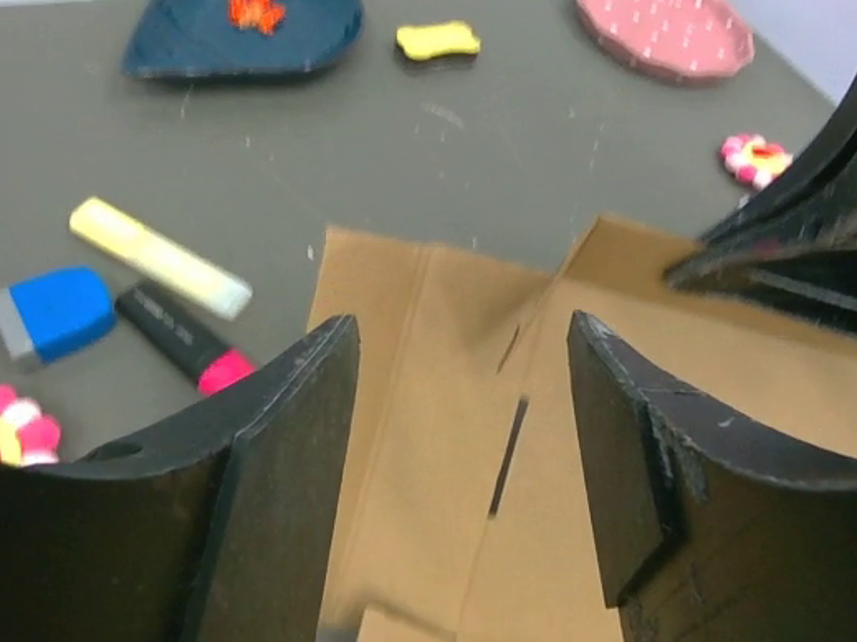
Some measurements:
**Right or left: which direction should I push the blue eraser to widen its gap from the photo's centre line?**
Left

**Stitching this image onto the right end of a panorama, would the blue eraser sit nearer the stitch line than the far edge?**
Yes

